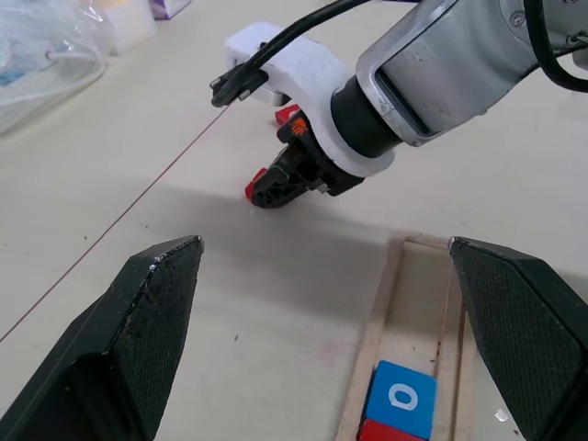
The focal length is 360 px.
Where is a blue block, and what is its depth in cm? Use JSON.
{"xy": [401, 400], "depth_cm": 17.5}
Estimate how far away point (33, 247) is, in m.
0.252
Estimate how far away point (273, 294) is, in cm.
22.1
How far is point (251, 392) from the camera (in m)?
0.183
